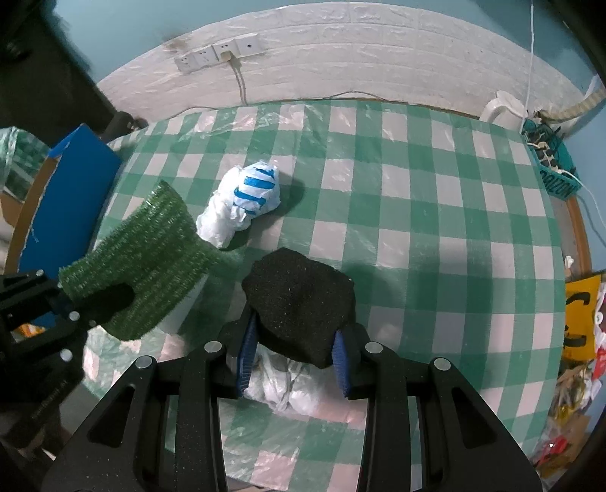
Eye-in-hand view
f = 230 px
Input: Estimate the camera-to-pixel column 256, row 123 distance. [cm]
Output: It's roughly 25.3 centimeters from the lens.
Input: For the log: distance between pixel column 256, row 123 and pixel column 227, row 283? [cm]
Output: approx 18.8 centimeters
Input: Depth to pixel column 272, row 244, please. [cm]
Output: 21.6 centimeters.
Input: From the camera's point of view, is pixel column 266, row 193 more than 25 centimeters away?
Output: no
